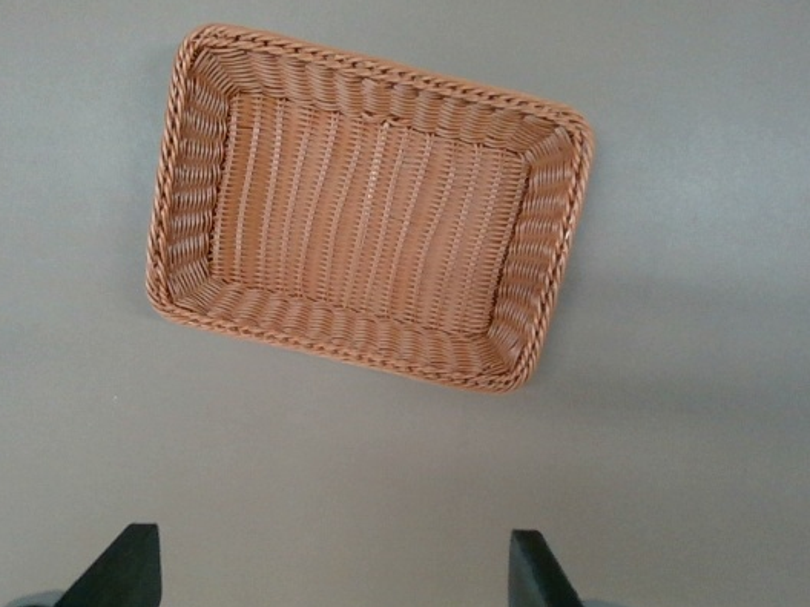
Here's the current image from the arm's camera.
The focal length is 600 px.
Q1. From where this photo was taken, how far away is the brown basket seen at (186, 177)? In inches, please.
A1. approx. 20.0 inches

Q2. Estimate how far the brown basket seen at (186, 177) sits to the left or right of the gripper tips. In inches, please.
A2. left: 5.9 inches

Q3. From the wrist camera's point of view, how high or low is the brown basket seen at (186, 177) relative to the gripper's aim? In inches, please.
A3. up: 6.7 inches

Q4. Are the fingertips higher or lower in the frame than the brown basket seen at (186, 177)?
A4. lower

